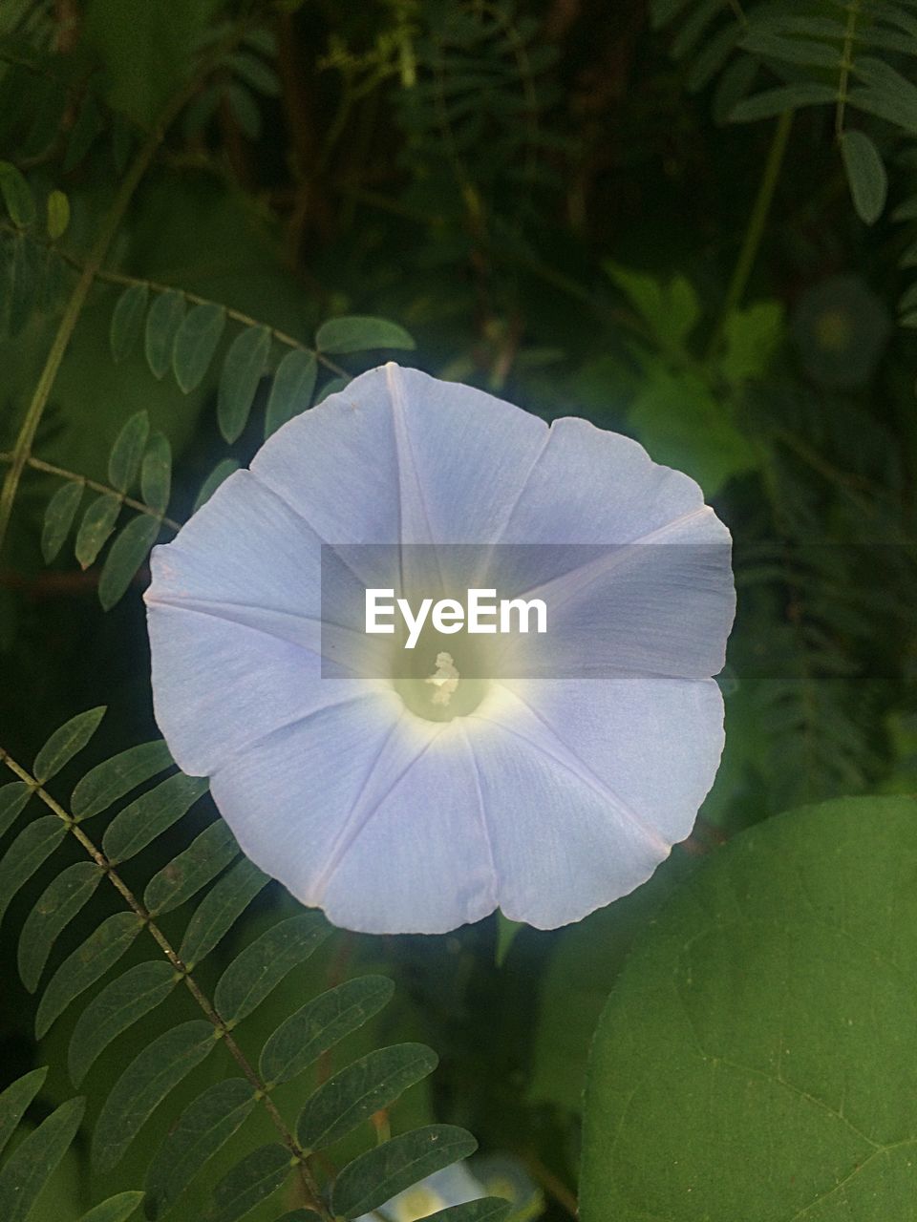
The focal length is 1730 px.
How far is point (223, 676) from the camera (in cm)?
20.7
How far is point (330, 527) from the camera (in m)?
0.215
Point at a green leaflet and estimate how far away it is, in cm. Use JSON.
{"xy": [147, 1086], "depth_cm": 20.3}
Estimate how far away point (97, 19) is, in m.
0.260
